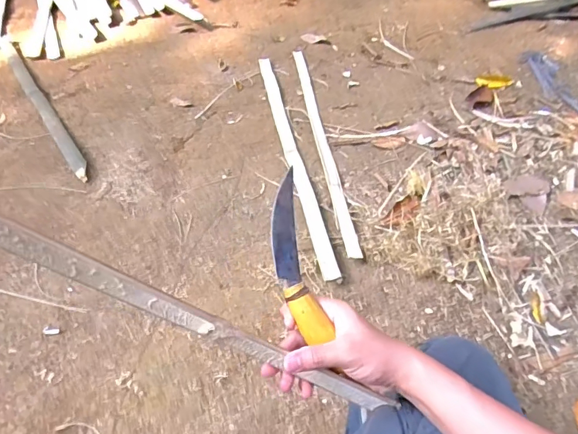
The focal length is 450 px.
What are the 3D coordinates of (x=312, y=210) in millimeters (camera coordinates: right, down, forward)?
(53, -16, 1030)

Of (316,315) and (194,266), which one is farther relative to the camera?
(194,266)

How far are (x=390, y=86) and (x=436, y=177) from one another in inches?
19.17

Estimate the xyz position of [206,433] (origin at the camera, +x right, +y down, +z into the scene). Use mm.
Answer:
(-136, 355, 735)

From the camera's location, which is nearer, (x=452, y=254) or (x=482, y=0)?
(x=452, y=254)

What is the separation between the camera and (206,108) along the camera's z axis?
135.2cm

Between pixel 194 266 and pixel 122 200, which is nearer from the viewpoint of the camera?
pixel 194 266

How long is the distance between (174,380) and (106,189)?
532 millimetres

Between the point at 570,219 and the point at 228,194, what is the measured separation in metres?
0.808

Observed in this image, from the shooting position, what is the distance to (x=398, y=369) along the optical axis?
0.436 m

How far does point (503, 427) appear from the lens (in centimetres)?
38.4

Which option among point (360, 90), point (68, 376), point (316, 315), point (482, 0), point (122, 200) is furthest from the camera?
point (482, 0)

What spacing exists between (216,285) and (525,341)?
1.966ft

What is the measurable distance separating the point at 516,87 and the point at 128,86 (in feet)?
4.012

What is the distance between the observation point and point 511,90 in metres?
1.392

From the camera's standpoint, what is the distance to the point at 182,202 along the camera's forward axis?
1069mm

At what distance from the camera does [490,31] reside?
5.425 feet

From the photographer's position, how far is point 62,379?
80.7 cm

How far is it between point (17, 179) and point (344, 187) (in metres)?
0.826

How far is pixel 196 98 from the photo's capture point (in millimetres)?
1381

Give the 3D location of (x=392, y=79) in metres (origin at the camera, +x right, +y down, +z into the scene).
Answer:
(0.336, -0.446, 1.450)

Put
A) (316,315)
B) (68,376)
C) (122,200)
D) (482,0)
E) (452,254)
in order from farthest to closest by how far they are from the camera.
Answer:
(482,0) → (122,200) → (452,254) → (68,376) → (316,315)

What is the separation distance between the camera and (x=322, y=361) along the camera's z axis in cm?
42.1
